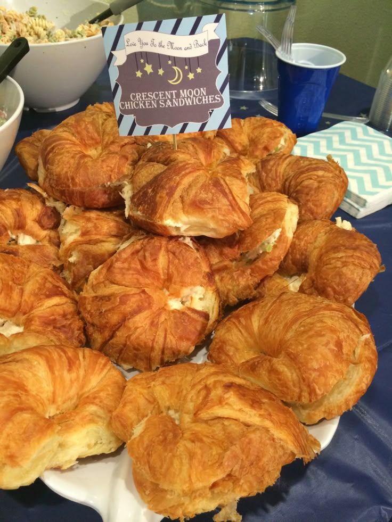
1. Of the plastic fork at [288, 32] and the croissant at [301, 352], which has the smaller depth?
croissant
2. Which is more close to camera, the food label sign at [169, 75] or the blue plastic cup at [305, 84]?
food label sign
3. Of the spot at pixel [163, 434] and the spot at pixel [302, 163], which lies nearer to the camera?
spot at pixel [163, 434]
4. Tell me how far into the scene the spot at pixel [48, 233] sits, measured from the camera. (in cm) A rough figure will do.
60
